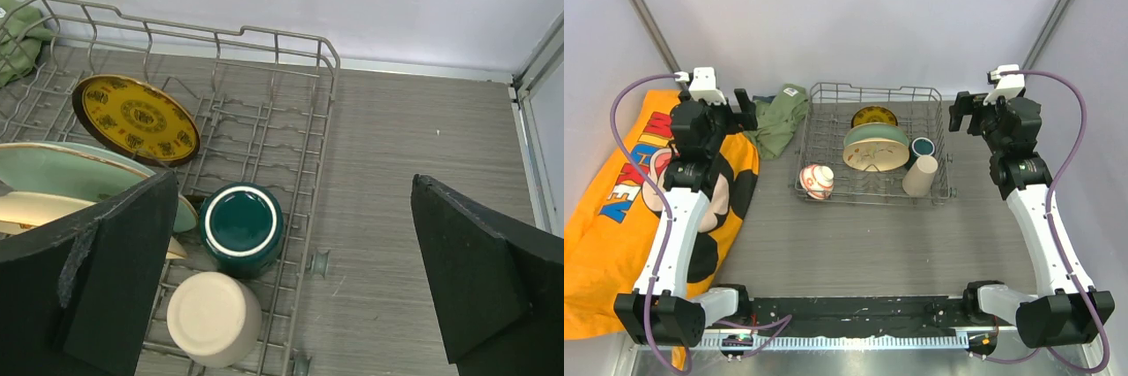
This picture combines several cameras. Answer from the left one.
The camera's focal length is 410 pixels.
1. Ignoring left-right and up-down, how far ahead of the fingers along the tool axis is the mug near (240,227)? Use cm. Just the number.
10.1
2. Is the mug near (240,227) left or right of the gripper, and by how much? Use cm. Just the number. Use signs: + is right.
-5.5
